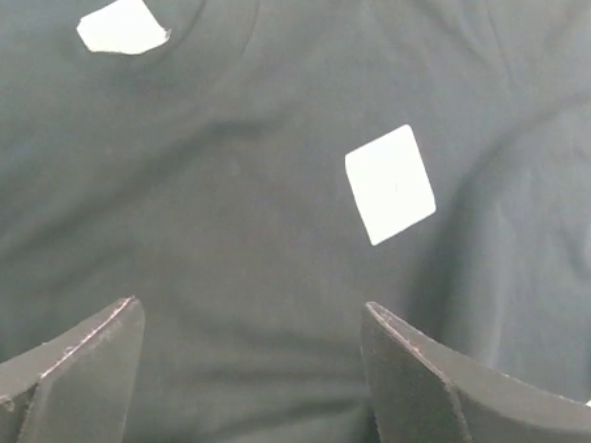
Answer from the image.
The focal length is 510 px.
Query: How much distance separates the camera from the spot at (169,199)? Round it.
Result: 26 cm
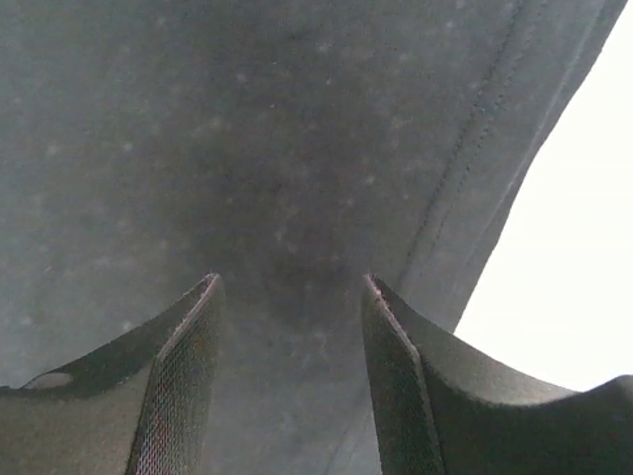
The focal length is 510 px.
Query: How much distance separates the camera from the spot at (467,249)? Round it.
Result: 17 cm
